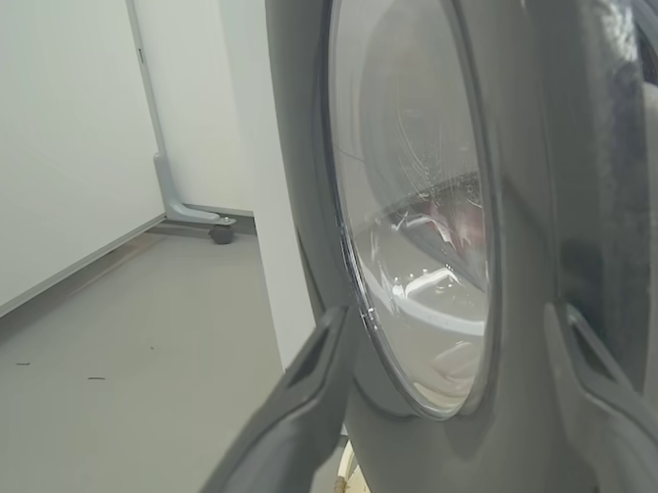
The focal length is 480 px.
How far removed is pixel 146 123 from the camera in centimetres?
111.3

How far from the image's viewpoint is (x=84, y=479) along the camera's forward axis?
0.587m

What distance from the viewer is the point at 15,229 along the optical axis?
918 millimetres

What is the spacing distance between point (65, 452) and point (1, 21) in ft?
2.100

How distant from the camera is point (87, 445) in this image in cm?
62.9

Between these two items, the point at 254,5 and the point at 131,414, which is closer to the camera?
the point at 254,5

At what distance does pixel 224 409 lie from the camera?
2.219 feet

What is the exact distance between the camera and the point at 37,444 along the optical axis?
2.068ft

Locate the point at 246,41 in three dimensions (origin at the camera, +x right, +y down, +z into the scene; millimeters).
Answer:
(-65, -173, 435)

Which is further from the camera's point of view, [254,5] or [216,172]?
[216,172]

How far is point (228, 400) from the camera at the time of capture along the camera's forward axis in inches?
27.17

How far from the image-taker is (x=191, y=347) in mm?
786

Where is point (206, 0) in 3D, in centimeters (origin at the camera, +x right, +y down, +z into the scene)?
(-21.5, -45.2, 96.3)

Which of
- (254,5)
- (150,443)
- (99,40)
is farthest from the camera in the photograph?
(99,40)

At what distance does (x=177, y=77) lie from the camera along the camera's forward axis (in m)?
1.054

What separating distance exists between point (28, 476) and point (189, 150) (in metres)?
0.706

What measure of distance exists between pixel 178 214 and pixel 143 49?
34.3 centimetres

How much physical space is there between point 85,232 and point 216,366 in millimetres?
459

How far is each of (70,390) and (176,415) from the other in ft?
0.495

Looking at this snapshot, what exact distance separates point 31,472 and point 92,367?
0.170m

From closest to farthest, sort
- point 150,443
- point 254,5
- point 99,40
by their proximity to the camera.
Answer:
1. point 254,5
2. point 150,443
3. point 99,40

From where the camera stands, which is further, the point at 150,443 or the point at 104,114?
the point at 104,114

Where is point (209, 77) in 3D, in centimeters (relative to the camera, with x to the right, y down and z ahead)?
(-22.2, -33.0, 102.5)
